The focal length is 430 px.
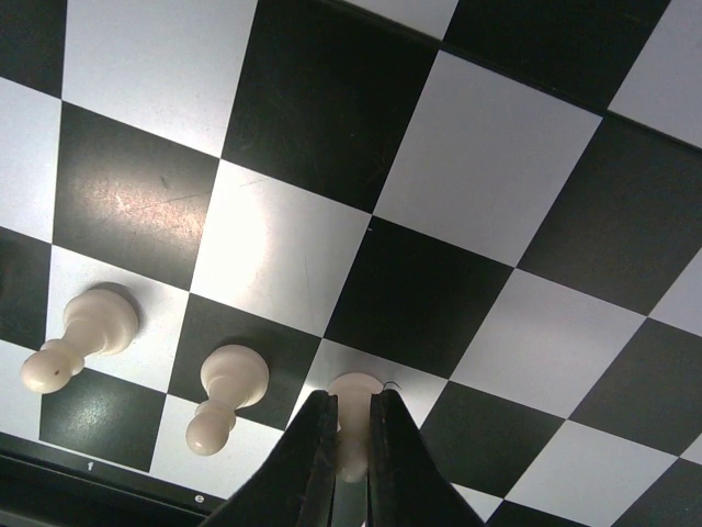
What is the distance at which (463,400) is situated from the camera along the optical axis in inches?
4.08

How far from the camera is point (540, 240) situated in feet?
0.282

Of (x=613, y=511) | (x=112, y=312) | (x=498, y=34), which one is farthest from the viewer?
(x=613, y=511)

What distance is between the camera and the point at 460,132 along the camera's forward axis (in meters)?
0.078

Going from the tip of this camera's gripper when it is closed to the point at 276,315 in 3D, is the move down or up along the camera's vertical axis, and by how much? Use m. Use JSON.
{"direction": "up", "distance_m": 0.022}

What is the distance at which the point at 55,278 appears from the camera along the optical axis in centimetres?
9.7

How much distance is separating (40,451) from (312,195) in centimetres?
11.1

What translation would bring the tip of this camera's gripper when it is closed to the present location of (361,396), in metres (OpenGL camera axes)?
(0.001, 0.004, 0.000)

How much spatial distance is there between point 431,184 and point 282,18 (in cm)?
3.9

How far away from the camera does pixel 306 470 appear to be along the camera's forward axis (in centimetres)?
6.0

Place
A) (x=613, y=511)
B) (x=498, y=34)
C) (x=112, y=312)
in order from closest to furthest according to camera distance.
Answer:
1. (x=498, y=34)
2. (x=112, y=312)
3. (x=613, y=511)

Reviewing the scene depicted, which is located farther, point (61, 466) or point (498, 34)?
point (61, 466)

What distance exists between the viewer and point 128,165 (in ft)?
0.280

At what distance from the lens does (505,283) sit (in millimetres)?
90

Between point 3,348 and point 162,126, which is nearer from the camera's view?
point 162,126

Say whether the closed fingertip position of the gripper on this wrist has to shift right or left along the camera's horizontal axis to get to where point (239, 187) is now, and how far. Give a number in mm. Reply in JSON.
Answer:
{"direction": "left", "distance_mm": 23}

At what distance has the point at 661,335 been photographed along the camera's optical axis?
0.093 m

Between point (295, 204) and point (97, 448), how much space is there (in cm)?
9.4

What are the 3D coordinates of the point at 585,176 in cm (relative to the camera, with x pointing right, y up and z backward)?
(4.4, 1.6, -8.0)

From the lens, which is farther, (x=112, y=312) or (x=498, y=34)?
(x=112, y=312)

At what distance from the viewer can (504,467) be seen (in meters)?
0.112

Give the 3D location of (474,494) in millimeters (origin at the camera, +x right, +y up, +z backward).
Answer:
(34, -64, -117)

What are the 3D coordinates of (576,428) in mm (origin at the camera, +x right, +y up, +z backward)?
(56, -41, -105)

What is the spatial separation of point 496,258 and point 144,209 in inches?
2.90

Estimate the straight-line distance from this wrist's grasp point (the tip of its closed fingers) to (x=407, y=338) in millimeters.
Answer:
20

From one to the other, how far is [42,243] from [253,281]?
4.8cm

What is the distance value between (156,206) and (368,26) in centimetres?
5.4
